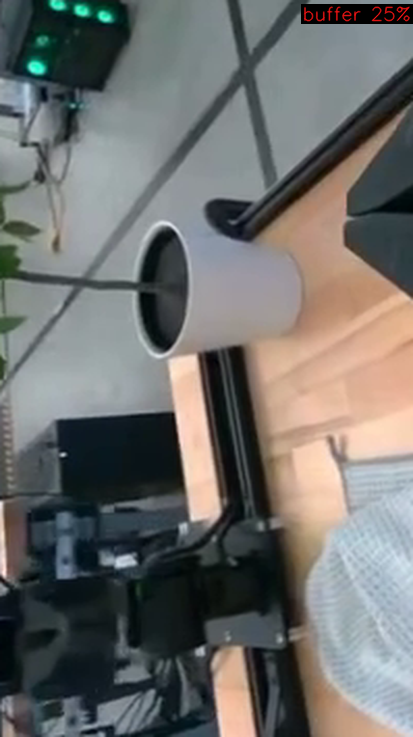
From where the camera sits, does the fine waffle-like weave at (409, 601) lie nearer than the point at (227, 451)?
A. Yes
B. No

A

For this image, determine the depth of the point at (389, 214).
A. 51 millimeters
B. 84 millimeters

B

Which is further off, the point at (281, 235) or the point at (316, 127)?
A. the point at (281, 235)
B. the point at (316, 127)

B

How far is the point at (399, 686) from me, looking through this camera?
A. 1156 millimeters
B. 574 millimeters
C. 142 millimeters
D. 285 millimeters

B

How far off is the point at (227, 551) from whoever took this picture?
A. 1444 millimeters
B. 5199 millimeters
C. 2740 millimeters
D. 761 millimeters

D

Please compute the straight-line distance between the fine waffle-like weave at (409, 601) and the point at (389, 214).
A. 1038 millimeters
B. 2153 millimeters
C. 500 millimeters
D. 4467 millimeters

C

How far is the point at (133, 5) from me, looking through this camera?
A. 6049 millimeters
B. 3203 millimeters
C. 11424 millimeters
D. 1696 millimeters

B

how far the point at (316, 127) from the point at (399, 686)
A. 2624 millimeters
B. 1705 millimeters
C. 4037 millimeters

B

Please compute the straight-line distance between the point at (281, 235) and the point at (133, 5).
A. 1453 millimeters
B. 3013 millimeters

B

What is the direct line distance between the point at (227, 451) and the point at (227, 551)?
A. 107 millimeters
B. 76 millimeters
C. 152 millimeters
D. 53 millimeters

A

